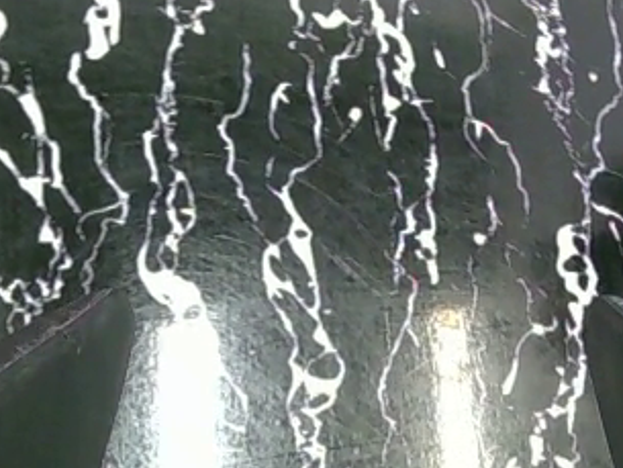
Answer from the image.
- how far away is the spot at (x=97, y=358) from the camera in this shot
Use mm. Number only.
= 132
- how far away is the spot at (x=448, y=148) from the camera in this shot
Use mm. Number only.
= 403
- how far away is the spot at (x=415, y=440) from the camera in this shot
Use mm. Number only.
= 379
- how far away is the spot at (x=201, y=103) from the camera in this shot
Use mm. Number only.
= 358
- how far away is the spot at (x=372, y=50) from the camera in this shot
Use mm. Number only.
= 393
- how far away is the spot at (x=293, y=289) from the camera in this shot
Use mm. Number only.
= 365
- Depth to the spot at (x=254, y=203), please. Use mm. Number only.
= 362
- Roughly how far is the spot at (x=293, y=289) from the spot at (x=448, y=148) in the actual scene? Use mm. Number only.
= 111
